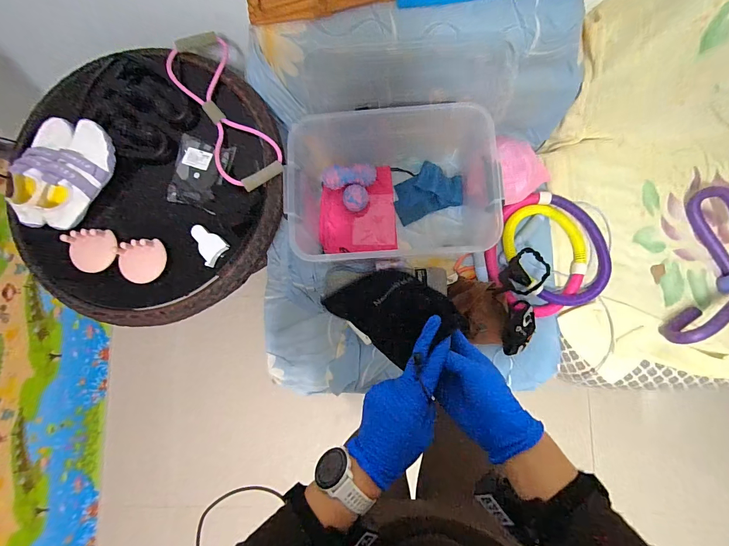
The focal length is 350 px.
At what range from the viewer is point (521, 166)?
2.768 ft

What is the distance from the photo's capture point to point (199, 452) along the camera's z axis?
140.9cm

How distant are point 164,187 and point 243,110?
243mm

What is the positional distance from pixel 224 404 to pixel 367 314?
1236 mm

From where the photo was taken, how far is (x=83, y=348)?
52.00 inches

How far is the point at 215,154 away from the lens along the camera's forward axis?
751 millimetres

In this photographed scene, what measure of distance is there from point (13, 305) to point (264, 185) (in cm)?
128.5

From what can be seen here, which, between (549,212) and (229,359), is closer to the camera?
(549,212)

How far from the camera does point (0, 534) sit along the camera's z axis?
4.024 ft

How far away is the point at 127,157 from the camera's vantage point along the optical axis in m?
0.767

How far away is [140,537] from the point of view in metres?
1.293

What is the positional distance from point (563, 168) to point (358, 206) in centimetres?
57.0

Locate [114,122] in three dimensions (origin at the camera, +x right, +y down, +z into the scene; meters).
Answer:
(-0.554, -0.333, 0.780)

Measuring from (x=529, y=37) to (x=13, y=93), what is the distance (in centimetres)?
144.8

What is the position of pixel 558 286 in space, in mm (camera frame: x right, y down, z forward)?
(510, 36, 926)

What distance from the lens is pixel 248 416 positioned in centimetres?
151.1

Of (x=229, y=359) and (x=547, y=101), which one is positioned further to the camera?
(x=229, y=359)

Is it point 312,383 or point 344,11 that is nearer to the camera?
point 344,11

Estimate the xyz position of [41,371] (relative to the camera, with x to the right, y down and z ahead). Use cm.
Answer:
(-120.2, 36.7, 131.1)

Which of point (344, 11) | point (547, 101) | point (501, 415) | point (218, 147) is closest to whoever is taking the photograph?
point (501, 415)

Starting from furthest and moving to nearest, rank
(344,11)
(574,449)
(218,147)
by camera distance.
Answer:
1. (574,449)
2. (218,147)
3. (344,11)

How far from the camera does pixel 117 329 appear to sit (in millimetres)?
1325

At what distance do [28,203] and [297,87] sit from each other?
617 millimetres
